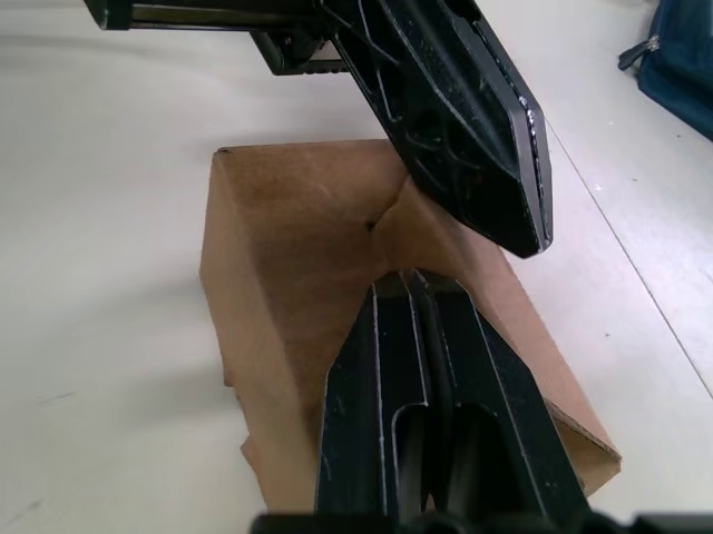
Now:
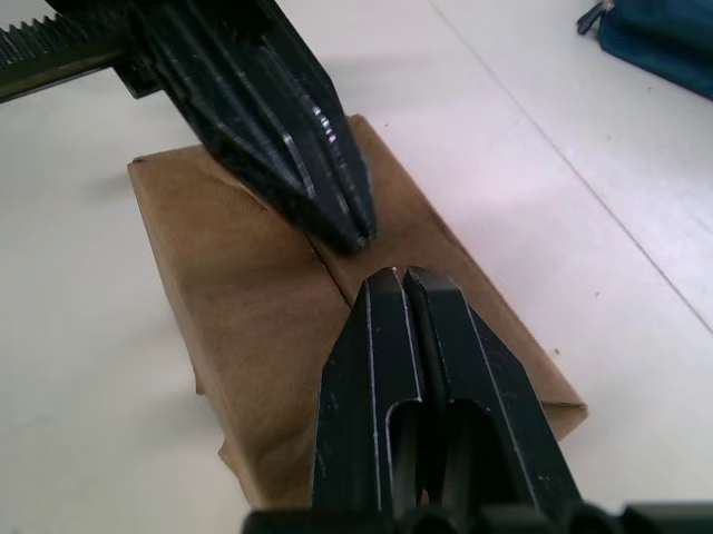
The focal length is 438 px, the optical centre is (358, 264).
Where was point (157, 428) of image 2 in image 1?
[178, 412]
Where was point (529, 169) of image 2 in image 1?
[557, 200]
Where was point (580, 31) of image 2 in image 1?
[621, 67]
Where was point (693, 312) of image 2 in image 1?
[692, 365]
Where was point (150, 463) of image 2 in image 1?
[169, 446]
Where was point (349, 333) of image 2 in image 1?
on the gripper
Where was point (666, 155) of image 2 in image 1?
[686, 206]
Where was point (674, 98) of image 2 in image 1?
[700, 149]
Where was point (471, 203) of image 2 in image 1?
hidden
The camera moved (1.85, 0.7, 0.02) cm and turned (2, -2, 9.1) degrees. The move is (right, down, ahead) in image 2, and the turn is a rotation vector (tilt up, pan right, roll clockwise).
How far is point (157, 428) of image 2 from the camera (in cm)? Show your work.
Match in image 1: (178, 412)
Lens distortion: small
Corrected for the turn = (178, 412) rotated by (-2, 2, -9.1) degrees = (220, 453)
Parallax in x = 220 - 157 = 63 px
Pixels from centre = 220 - 358 = -138 px
Depth = (focal length × move right - pixels from centre × move ahead) / parallax = (438 × 1.85 - (-138) × 0.02) / 63 = (810.3 - (-2.76)) / 63 = 813.06 / 63 = 12.9 cm
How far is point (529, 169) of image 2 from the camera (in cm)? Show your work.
Match in image 1: (557, 200)
Lens distortion: small
Corrected for the turn = (557, 200) rotated by (-2, 2, -9.1) degrees = (563, 182)
Parallax in x = 563 - 529 = 34 px
Pixels from centre = 563 - 358 = 205 px
Depth = (focal length × move right - pixels from centre × move ahead) / parallax = (438 × 1.85 - 205 × 0.02) / 34 = (810.3 - 4.1) / 34 = 806.2 / 34 = 23.7 cm
